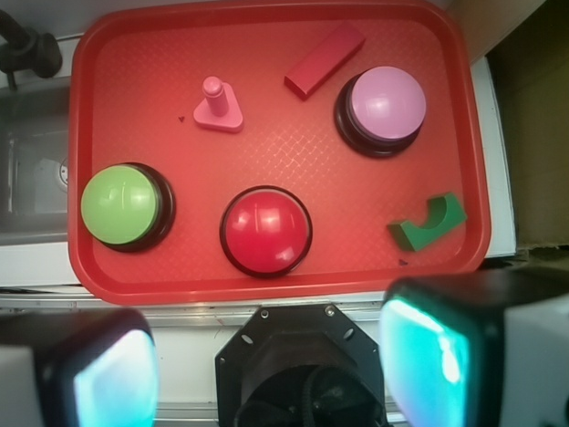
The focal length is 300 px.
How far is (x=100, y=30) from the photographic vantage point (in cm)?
29.0

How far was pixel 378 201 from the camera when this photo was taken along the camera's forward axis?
302mm

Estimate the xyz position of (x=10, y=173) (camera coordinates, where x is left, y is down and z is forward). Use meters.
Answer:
(0.296, -0.044, 0.291)

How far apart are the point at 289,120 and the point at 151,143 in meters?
0.14

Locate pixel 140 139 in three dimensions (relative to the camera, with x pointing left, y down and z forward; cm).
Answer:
(14.4, -7.5, 29.4)

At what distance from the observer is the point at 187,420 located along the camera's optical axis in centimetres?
27.7

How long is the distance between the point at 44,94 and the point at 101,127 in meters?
0.09

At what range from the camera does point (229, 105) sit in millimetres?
293

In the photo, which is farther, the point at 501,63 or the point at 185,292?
the point at 501,63

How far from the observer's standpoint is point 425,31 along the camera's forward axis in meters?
0.32

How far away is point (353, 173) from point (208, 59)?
19.1cm

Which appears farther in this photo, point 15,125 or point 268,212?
point 15,125

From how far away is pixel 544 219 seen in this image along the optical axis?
0.945ft

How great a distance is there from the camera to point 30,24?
0.28 m

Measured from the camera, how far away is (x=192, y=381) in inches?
11.13

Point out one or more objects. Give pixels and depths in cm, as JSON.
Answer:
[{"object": "green block", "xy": [429, 223], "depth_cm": 29.3}, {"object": "green button", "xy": [122, 203], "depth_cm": 25.0}]

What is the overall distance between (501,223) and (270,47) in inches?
11.99
